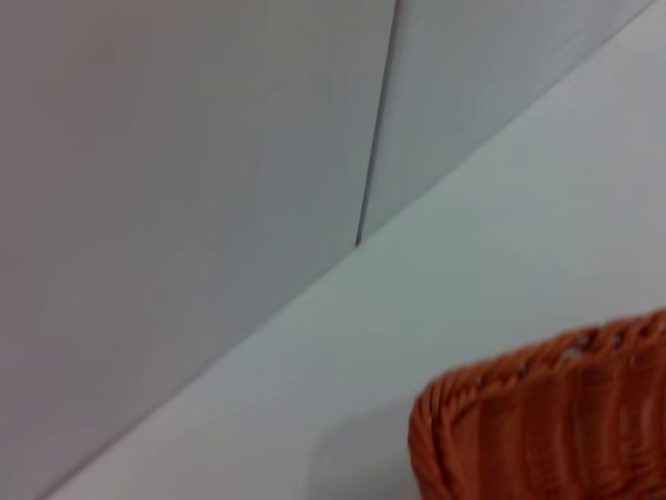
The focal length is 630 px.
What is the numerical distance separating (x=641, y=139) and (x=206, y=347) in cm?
38.7

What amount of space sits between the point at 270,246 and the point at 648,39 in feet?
1.665

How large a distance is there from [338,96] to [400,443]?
0.551ft

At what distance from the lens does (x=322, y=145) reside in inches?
11.51

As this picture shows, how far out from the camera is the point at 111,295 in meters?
0.239

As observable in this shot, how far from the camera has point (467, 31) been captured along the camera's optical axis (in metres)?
0.341

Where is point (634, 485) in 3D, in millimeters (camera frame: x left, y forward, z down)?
(-141, 292, 107)

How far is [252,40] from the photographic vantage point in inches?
8.48

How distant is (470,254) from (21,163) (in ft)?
0.955

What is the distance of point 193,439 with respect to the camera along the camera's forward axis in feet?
1.004

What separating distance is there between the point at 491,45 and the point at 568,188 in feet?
0.445

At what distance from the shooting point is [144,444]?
30.3cm

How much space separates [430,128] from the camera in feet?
1.245

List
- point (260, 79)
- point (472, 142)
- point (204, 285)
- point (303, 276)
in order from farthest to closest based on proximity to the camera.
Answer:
point (472, 142), point (303, 276), point (204, 285), point (260, 79)

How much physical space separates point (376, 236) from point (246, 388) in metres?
0.137

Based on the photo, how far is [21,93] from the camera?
16.2 cm

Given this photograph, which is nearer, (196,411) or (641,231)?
(196,411)

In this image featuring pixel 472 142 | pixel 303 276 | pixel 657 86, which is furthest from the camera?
pixel 657 86

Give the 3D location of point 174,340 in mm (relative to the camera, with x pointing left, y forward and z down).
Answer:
(70, 292, 40)

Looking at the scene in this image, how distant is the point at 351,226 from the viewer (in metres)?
0.376

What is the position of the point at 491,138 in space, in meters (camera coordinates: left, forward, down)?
(-0.127, 0.487, -0.088)

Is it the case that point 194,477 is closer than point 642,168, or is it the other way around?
point 194,477

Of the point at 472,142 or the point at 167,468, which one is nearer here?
the point at 167,468
